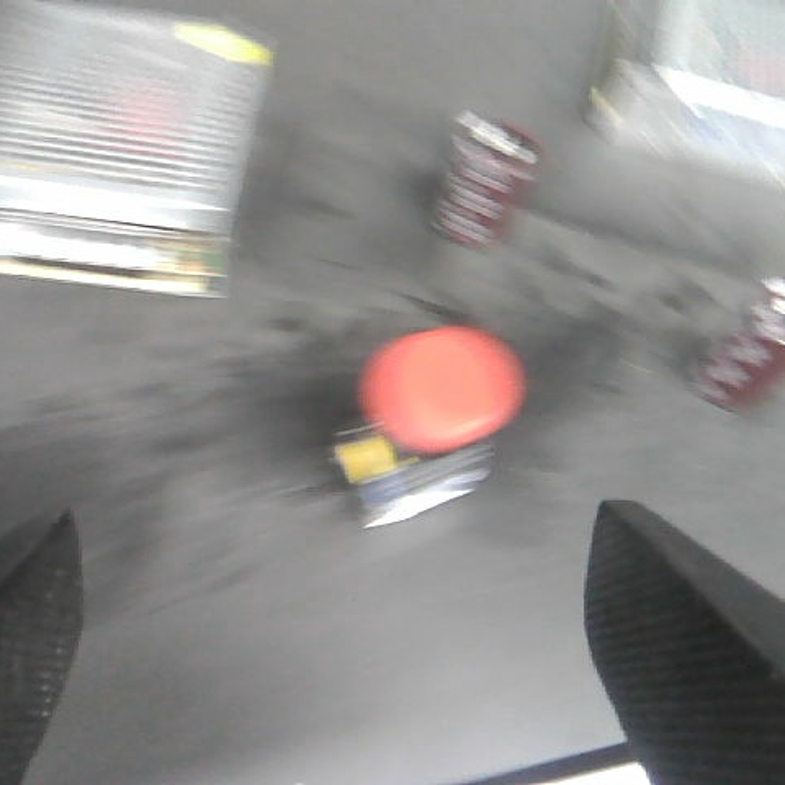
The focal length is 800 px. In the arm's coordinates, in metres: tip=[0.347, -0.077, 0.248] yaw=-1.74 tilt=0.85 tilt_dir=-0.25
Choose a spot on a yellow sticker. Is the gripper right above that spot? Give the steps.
Yellow sticker: at (221, 41)
Going straight down, the gripper lands at: (281, 673)
Offset right in the picture ≈ -0.036 m
Offset up in the picture ≈ 0.259 m
Picture right, in the arm's axes = (cos(yaw), sin(yaw)) = (cos(-1.74), sin(-1.74)) = (-0.168, -0.986)
Picture up, in the arm's axes = (-sin(yaw), cos(yaw)) = (0.986, -0.168)
Move = offset right × picture right + offset up × picture up = -0.036 × (-0.168, -0.986) + 0.259 × (0.986, -0.168) = (0.261, -0.008) m
New position = tip + move = (0.347, -0.077) + (0.261, -0.008) = (0.608, -0.085) m
Distance to move = √(0.261² + (-0.008)²) = 0.261 m
Lined up (within 0.02 m)? 0.261 ≥ 0.02, so no
